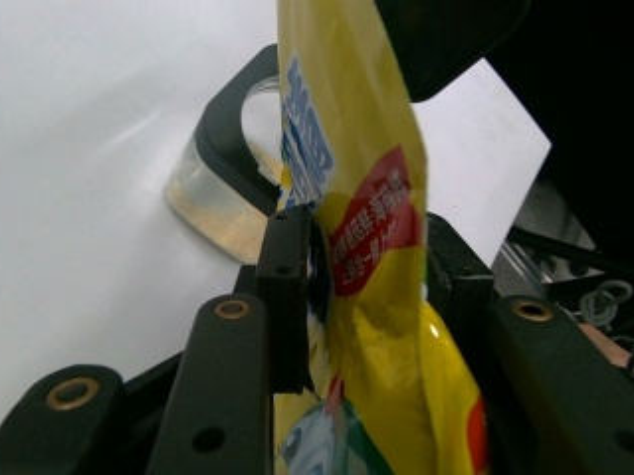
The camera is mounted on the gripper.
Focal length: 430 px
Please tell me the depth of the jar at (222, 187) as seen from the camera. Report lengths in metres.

Roughly 0.186 metres.

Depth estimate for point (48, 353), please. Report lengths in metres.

Roughly 0.191 metres.

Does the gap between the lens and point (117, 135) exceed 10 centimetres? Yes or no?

Yes.

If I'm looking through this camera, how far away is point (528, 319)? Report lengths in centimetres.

Roughly 7.2 centimetres.

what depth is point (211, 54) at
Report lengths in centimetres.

Roughly 27.3 centimetres.

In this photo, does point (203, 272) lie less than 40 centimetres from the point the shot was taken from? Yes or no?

Yes.

